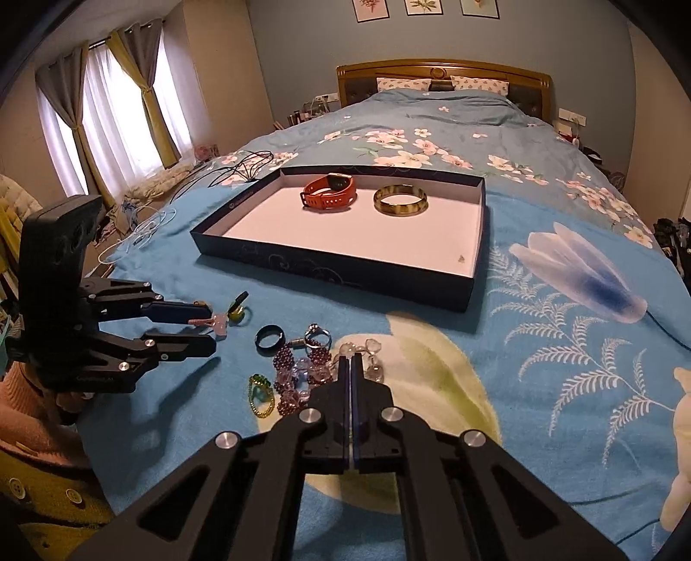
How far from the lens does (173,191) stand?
69.39 inches

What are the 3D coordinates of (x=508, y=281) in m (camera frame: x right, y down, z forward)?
(0.130, -0.014, 0.185)

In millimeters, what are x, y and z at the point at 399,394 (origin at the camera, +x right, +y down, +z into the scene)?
(29, 54, 140)

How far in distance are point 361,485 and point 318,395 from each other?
2.40 inches

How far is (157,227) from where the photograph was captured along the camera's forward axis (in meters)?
0.40

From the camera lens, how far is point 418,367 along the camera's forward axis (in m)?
0.15

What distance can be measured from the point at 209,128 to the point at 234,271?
102.84 inches

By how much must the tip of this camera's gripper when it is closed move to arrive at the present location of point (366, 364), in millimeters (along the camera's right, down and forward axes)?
(11, 3, 28)

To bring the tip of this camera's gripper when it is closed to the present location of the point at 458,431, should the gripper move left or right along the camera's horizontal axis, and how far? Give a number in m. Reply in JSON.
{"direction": "right", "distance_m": 0.057}

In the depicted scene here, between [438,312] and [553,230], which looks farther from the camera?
[553,230]

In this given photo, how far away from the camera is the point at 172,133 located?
1.82m

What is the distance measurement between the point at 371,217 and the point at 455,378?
0.631 ft

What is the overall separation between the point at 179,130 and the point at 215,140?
48.1 cm

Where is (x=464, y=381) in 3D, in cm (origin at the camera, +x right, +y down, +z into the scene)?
(6.8, 4.7, 13.7)

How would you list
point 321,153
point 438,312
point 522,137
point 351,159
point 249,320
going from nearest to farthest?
1. point 438,312
2. point 249,320
3. point 351,159
4. point 321,153
5. point 522,137

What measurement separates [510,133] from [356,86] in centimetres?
157.7

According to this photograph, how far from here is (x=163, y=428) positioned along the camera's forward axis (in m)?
0.14

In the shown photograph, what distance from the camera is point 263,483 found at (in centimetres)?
5.2

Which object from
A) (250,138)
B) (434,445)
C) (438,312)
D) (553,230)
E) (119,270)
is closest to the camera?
(434,445)

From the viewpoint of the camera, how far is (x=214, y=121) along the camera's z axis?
1892 millimetres

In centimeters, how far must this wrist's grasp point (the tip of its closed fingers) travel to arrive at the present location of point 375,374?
2.8

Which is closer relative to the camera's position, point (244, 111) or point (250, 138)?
point (244, 111)

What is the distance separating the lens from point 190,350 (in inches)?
6.33

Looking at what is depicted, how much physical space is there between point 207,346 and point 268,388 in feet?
0.18

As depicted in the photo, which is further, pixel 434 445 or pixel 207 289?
pixel 207 289

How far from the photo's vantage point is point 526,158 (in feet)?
2.13

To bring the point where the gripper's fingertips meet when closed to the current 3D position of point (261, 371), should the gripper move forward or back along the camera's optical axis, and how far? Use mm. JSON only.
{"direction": "forward", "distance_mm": 36}
